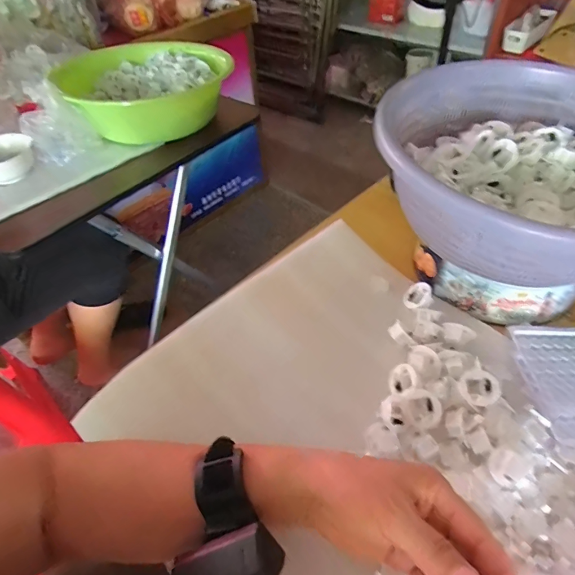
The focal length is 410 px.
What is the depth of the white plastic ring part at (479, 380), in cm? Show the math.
Edges: (465, 371), (494, 403)
True span ≈ 3.8 cm
Apparent span = √((494 − 465)² + (403 − 371)²) = 43 px
Depth = focal length × true span / apparent span = 410 × 3.8 / 43 = 36.2 cm
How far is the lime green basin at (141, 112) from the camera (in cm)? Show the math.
Edges: (48, 75), (230, 75)
True span ≈ 37.1 cm
Apparent span = 230 − 48 = 182 px
Depth = focal length × true span / apparent span = 410 × 37.1 / 182 = 83.6 cm
